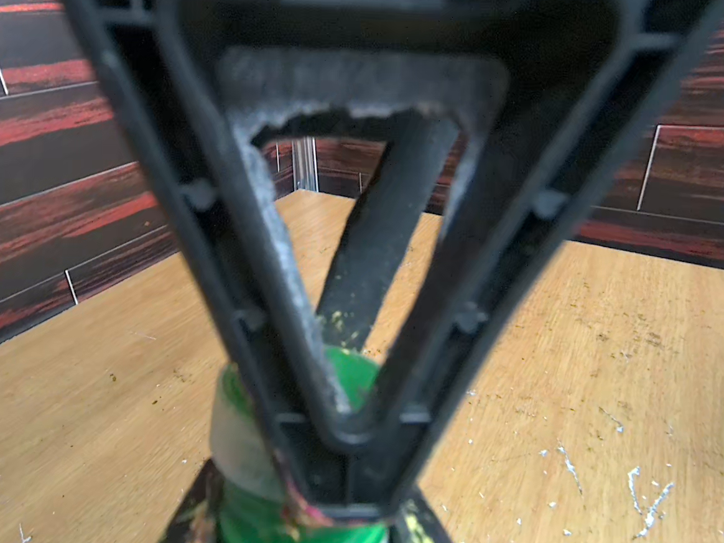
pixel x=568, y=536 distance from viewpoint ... 30.7 cm
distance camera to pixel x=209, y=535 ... 6.8 cm
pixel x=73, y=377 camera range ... 41.1 cm
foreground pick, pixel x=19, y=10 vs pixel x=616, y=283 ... pixel x=19, y=10
